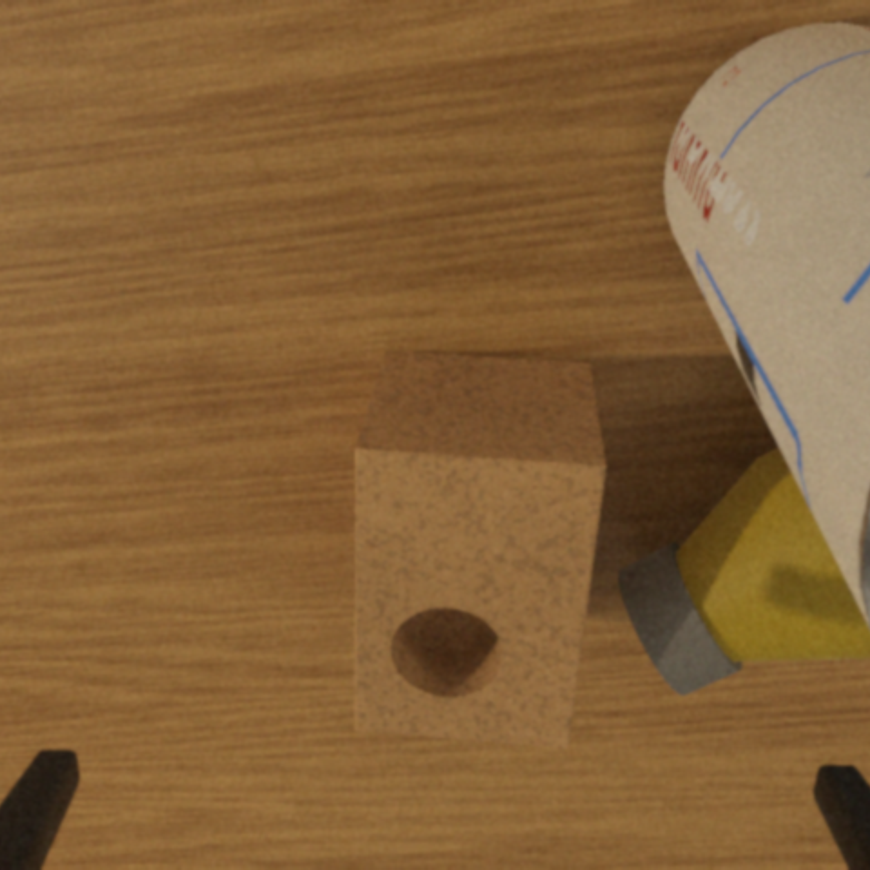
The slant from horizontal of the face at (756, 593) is 37 degrees.
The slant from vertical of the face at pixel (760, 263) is 0 degrees.
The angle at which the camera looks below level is 63 degrees.
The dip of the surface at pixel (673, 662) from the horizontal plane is 7 degrees.
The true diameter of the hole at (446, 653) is 22 mm.
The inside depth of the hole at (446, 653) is 14 mm.
